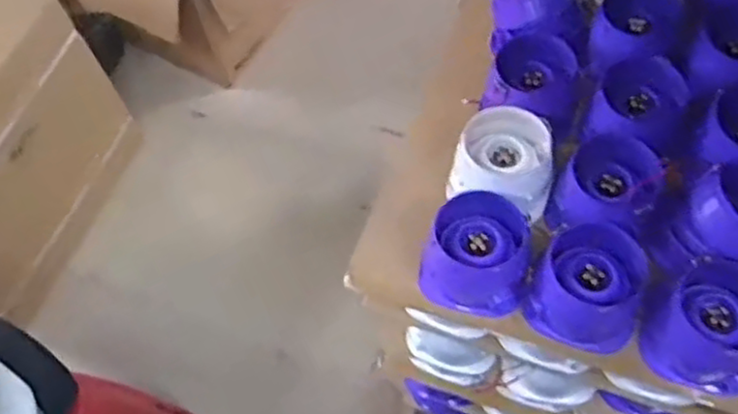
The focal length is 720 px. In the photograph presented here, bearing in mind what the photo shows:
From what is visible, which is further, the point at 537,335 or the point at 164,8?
the point at 164,8

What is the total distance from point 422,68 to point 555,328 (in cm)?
106.4

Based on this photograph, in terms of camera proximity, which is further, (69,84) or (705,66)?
(69,84)

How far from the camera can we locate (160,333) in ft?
5.180

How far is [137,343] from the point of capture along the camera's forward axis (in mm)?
1553

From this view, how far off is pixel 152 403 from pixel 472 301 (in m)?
0.737

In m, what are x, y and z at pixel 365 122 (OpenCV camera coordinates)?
(-0.008, -0.210, 1.795)

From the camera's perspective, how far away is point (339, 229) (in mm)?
1699

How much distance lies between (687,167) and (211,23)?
1.111 meters

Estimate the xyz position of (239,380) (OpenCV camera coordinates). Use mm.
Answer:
(-271, 365, 1520)

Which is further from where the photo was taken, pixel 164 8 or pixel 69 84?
pixel 164 8

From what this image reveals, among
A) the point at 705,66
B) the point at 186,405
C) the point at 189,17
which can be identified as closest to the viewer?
the point at 705,66

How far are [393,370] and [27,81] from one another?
0.842m

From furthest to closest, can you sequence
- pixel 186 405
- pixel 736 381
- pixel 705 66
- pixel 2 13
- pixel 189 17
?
1. pixel 189 17
2. pixel 186 405
3. pixel 2 13
4. pixel 705 66
5. pixel 736 381

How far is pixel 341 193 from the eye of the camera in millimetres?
1724

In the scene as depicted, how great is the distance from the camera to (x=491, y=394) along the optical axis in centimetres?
109.4

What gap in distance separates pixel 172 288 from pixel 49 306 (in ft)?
0.847

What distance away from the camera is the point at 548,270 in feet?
2.808

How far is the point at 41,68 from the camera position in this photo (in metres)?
1.335

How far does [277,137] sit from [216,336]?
0.503 meters

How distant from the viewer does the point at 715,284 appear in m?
0.850

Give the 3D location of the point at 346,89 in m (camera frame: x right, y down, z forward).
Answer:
(-0.057, -0.294, 1.807)

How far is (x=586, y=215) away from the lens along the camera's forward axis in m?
0.893
